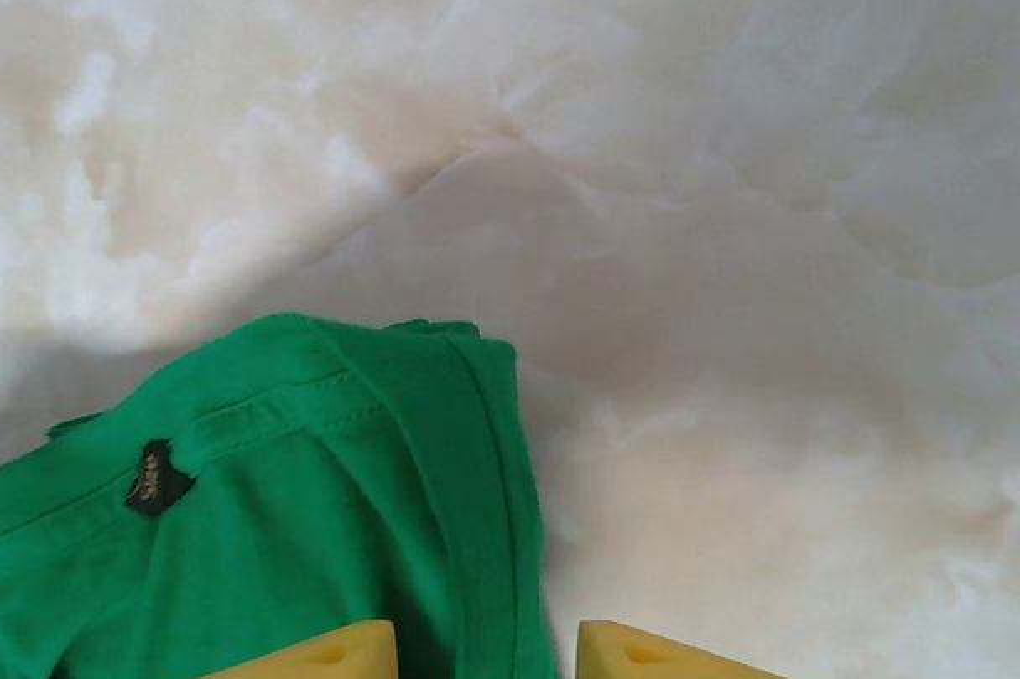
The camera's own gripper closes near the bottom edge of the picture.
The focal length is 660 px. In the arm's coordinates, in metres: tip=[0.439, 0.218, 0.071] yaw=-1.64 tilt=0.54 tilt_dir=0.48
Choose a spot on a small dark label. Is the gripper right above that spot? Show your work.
Small dark label: pixel (156, 478)
Spot straight below the gripper: (528, 603)
Error right in the image ≈ -0.094 m
Error up in the image ≈ 0.018 m
Image right, in the arm's axes = (cos(yaw), sin(yaw)) = (cos(-1.64), sin(-1.64)) = (-0.069, -0.998)
Image up, in the arm's axes = (-sin(yaw), cos(yaw)) = (0.998, -0.069)
Move = error right · image right + error up · image up = -0.094 · (-0.069, -0.998) + 0.018 · (0.998, -0.069) = (0.024, 0.093) m
New position = tip + move = (0.439, 0.218) + (0.024, 0.093) = (0.463, 0.311) m
Distance to move = √(0.024² + 0.093²) = 0.096 m
Lined up (within 0.02 m)? 0.096 ≥ 0.02, so no
